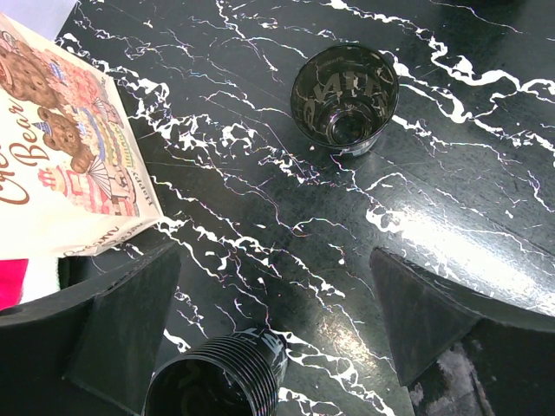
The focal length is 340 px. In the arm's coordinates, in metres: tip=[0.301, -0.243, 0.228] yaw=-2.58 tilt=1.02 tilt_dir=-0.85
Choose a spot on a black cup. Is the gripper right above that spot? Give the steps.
Black cup: at (345, 88)
Where the gripper would land: (327, 255)
Error right in the image ≈ 0.022 m
Error up in the image ≈ 0.165 m
Image right, in the arm's axes = (cos(yaw), sin(yaw)) = (cos(-2.58), sin(-2.58)) = (-0.846, -0.533)
Image up, in the arm's axes = (-sin(yaw), cos(yaw)) = (0.533, -0.846)
Move = error right * image right + error up * image up = 0.022 * (-0.846, -0.533) + 0.165 * (0.533, -0.846) = (0.069, -0.151) m
New position = tip + move = (0.301, -0.243) + (0.069, -0.151) = (0.370, -0.394) m
Distance to move = sqrt(0.069^2 + (-0.151)^2) = 0.166 m
Lined up (within 0.02 m)? 0.166 >= 0.02, so no
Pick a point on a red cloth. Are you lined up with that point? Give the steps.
Red cloth: at (12, 269)
Where the gripper would land: (327, 255)
Error right in the image ≈ -0.370 m
Error up in the image ≈ -0.021 m
Image right, in the arm's axes = (cos(yaw), sin(yaw)) = (cos(-2.58), sin(-2.58)) = (-0.846, -0.533)
Image up, in the arm's axes = (-sin(yaw), cos(yaw)) = (0.533, -0.846)
Move = error right * image right + error up * image up = -0.370 * (-0.846, -0.533) + (-0.021) * (0.533, -0.846) = (0.302, 0.215) m
New position = tip + move = (0.301, -0.243) + (0.302, 0.215) = (0.603, -0.028) m
Distance to move = sqrt(0.302^2 + 0.215^2) = 0.371 m
Lined up (within 0.02 m)? 0.371 >= 0.02, so no
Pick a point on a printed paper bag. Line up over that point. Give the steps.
Printed paper bag: at (78, 195)
Where the gripper would land: (327, 255)
Error right in the image ≈ -0.204 m
Error up in the image ≈ 0.049 m
Image right, in the arm's axes = (cos(yaw), sin(yaw)) = (cos(-2.58), sin(-2.58)) = (-0.846, -0.533)
Image up, in the arm's axes = (-sin(yaw), cos(yaw)) = (0.533, -0.846)
Move = error right * image right + error up * image up = -0.204 * (-0.846, -0.533) + 0.049 * (0.533, -0.846) = (0.199, 0.067) m
New position = tip + move = (0.301, -0.243) + (0.199, 0.067) = (0.500, -0.176) m
Distance to move = sqrt(0.199^2 + 0.067^2) = 0.210 m
Lined up before the move (within 0.02 m)? 0.210 >= 0.02, so no
